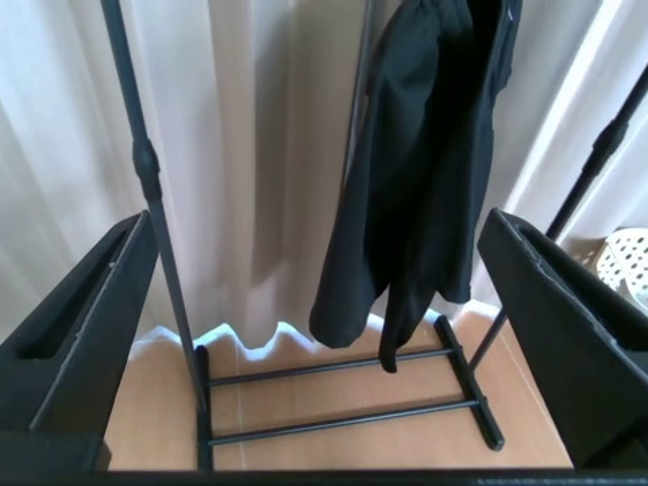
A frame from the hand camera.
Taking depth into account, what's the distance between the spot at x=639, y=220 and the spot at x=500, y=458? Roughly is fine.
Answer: The spot at x=639, y=220 and the spot at x=500, y=458 are 28in apart.
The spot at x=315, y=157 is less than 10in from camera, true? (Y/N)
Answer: N.
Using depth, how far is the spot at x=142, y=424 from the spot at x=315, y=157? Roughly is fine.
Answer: The 3D distance between the spot at x=142, y=424 and the spot at x=315, y=157 comes to 35in.
